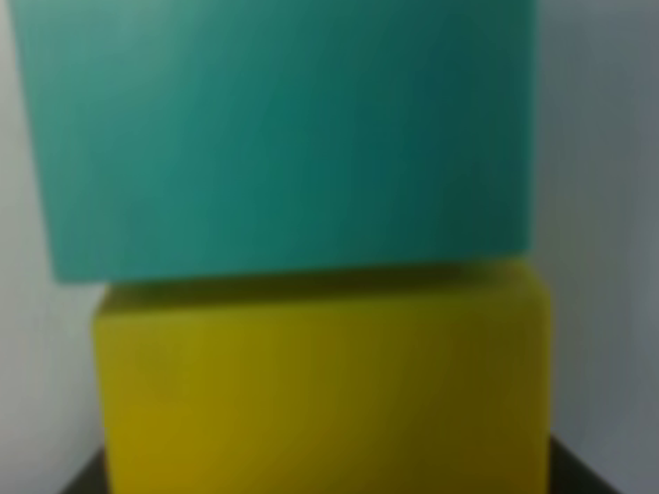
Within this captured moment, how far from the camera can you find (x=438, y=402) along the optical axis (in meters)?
0.08

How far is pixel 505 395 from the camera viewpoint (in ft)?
0.27

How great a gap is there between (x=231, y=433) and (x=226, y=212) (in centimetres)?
2.2

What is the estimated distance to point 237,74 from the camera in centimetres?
7.3

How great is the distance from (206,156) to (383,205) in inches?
0.65

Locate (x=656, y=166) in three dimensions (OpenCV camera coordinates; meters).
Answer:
(0.039, -0.010, 0.105)

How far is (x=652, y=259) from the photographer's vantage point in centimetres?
10.9

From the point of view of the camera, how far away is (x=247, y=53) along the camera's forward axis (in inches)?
2.86

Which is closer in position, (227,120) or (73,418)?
(227,120)

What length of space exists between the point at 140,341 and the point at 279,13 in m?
0.03

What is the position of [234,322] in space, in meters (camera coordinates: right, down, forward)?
(-0.009, 0.007, 0.078)

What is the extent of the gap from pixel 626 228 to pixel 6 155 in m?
0.08

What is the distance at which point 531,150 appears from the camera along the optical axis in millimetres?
101

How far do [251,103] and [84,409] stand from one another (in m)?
0.06

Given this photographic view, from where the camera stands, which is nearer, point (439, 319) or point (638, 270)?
point (439, 319)

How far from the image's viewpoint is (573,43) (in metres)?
0.10

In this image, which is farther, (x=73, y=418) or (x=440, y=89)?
(x=73, y=418)

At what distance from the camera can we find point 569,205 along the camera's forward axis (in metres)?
0.11

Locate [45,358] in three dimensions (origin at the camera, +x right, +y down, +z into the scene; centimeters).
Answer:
(-3.6, 1.4, 10.8)

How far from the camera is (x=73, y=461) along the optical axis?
11.2 cm
